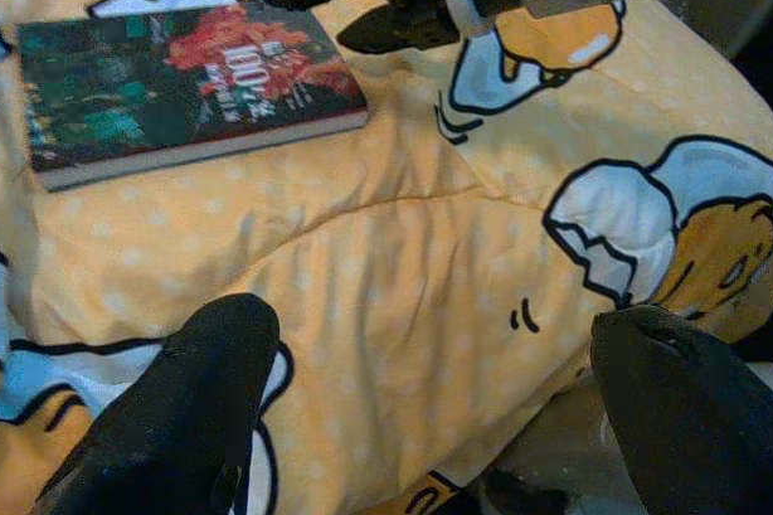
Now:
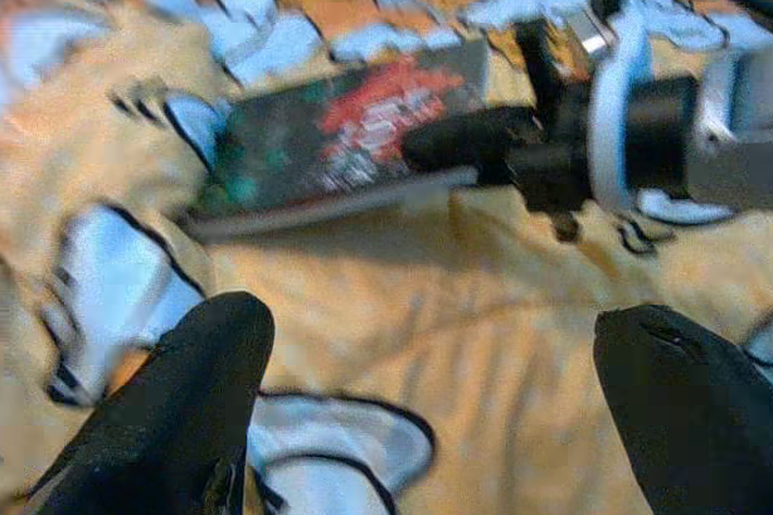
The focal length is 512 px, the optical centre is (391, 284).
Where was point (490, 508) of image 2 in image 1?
[352, 402]
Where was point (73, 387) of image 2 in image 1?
out of view
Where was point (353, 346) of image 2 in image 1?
[185, 281]
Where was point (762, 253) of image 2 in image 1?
[555, 128]
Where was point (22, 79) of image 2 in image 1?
out of view
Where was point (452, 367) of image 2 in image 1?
[292, 281]
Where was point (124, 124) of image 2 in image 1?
out of view
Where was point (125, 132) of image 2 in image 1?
out of view
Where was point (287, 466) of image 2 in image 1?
hidden
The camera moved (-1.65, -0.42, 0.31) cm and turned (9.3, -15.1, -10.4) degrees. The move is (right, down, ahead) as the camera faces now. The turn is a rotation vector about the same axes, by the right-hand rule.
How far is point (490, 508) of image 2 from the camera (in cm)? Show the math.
Match in image 1: (352, 402)
Lens distortion: small
Corrected for the turn = (352, 402) rotated by (-9.3, 15.1, 10.4) degrees = (459, 498)
Parallax in x = 459 - 490 = -31 px
Pixels from centre = 459 - 391 = 68 px
Depth = (focal length * move right - pixels from centre * move ahead) / parallax = (512 * (-1.65) - 68 * 0.31) / (-31) = (-844.8 - 21.08) / (-31) = -865.88 / (-31) = 27.9 cm
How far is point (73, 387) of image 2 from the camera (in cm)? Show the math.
Match in image 1: out of view, so can't triangulate
Estimated depth: about 27.2 cm
